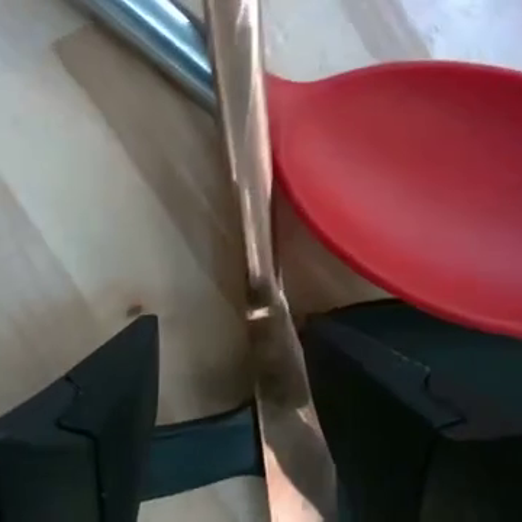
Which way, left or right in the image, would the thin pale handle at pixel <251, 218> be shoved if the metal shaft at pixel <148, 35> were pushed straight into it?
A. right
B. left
A.

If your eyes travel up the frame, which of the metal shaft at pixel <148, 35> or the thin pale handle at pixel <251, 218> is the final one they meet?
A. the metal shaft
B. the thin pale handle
A.

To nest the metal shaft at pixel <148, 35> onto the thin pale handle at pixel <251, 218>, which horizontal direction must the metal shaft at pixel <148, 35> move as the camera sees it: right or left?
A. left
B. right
B.

